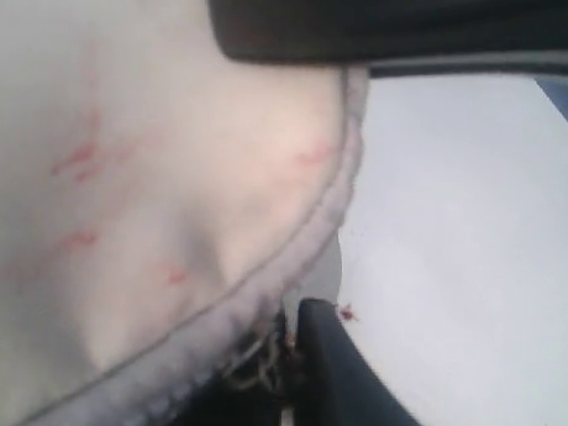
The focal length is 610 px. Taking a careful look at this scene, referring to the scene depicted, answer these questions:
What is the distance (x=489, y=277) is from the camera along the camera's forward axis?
0.36 m

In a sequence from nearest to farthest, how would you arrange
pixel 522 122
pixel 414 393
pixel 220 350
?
pixel 220 350 → pixel 414 393 → pixel 522 122

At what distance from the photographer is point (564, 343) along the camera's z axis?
0.37m

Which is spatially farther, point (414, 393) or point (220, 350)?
point (414, 393)

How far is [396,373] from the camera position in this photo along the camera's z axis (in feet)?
1.00

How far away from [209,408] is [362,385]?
2.2 centimetres

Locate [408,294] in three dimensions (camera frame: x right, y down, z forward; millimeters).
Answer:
(66, 43, 326)

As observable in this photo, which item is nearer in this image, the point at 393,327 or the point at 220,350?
the point at 220,350

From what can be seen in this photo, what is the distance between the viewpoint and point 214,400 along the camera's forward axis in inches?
3.21

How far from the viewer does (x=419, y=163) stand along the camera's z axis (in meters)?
0.37

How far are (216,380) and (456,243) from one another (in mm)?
295

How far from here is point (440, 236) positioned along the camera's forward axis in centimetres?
35.5

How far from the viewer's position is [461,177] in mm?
384

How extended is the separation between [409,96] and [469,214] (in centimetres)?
8.4

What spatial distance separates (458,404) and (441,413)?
0.043ft

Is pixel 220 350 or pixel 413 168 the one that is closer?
pixel 220 350

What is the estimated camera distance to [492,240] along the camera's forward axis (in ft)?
1.23

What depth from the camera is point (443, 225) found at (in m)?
0.36

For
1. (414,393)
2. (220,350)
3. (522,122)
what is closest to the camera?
(220,350)

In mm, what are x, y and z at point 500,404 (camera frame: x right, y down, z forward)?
(114, 100, 329)

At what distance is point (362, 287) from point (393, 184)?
7.1 cm

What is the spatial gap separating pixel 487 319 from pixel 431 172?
0.299 ft

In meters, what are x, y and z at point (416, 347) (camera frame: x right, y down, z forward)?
(0.068, 0.068, 0.316)
